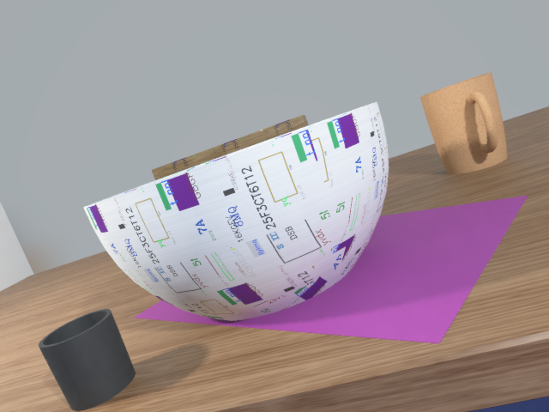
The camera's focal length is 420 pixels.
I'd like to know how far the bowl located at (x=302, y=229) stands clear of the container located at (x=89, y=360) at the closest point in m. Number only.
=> 0.024
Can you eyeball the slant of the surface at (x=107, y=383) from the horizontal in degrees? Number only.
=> 88
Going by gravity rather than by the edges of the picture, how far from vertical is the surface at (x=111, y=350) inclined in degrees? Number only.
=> 2
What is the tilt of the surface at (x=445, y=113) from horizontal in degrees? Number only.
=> 89
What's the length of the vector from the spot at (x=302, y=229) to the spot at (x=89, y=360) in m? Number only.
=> 0.143
